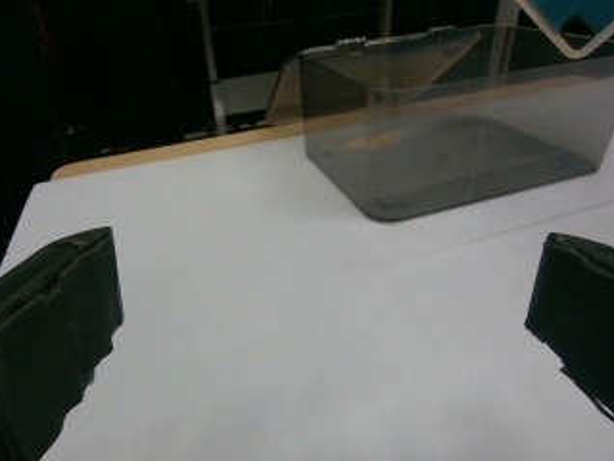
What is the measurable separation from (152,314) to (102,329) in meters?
0.180

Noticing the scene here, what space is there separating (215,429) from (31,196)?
1.060 ft

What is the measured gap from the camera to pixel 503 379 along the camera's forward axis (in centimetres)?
20.1

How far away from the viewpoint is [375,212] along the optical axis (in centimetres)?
31.6

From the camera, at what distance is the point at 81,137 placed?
169.5cm

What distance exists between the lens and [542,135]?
0.323 metres

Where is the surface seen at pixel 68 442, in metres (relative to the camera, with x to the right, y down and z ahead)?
(-0.107, 0.095, 0.179)

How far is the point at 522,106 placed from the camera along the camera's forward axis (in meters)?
0.301

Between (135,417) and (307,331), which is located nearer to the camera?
(135,417)

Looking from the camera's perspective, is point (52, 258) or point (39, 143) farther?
point (39, 143)

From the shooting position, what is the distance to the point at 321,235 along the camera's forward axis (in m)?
0.309

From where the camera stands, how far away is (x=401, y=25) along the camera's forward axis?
5.711ft

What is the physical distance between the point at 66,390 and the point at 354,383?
0.512 ft

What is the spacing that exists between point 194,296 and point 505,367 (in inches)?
6.94

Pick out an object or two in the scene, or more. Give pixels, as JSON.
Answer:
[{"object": "clear grey plastic bin", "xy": [455, 145]}]

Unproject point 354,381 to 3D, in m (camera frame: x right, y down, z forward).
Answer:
(0.023, 0.073, 0.203)

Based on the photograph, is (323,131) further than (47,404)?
Yes

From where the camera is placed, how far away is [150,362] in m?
0.216
